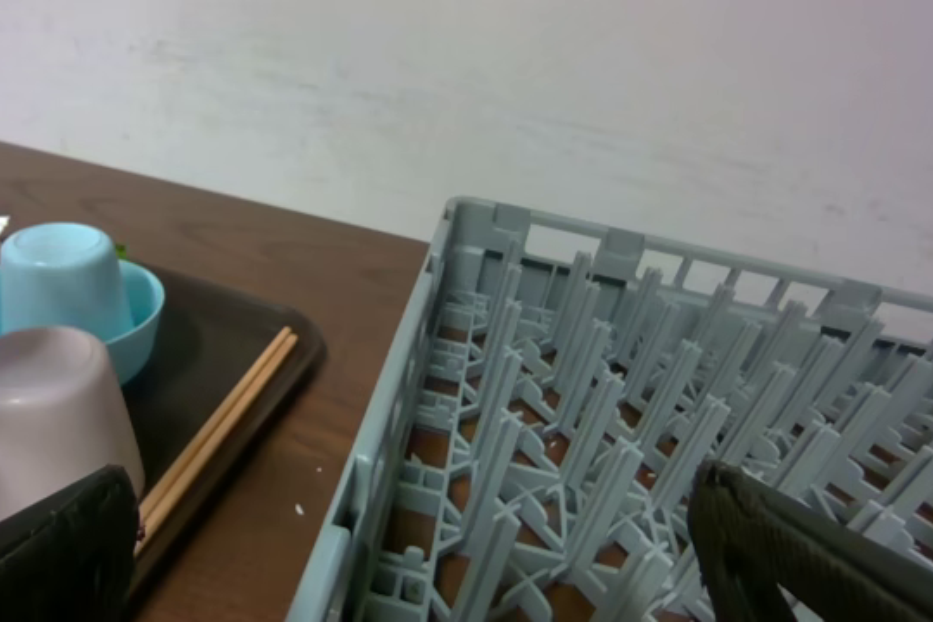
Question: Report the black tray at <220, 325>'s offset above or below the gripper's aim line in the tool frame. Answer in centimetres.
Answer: 11.3 centimetres down

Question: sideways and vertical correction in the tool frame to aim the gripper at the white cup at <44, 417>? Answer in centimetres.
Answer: 13.8 centimetres left / 5.6 centimetres down

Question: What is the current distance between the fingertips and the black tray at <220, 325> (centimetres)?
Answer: 34.9 centimetres

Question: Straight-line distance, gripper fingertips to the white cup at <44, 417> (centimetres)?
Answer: 18.2 centimetres

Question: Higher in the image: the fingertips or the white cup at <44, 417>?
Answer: the white cup at <44, 417>

